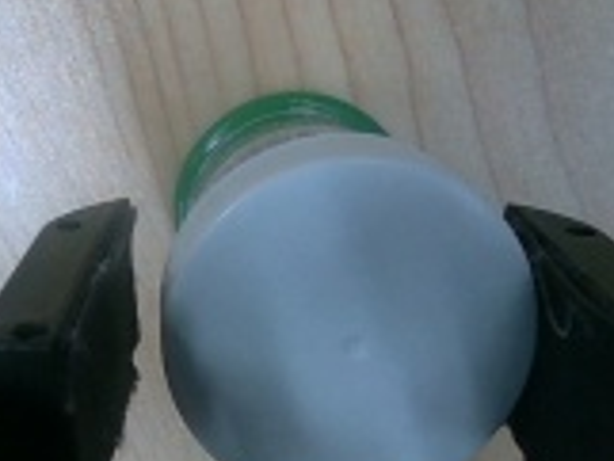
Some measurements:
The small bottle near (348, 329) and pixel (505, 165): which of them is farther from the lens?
pixel (505, 165)
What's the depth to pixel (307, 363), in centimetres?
7.7
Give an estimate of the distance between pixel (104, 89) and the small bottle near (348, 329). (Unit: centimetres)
7.1
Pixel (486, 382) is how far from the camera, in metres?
0.083
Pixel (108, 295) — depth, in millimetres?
86
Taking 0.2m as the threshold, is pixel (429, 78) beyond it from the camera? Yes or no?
No
